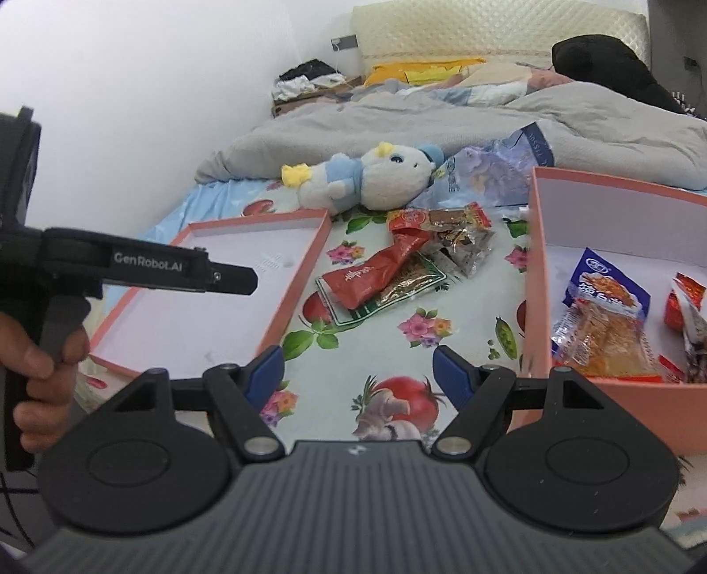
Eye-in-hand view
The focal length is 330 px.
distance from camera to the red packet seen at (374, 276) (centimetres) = 39.4
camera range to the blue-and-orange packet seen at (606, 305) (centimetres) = 28.0
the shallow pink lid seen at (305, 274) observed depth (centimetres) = 44.3
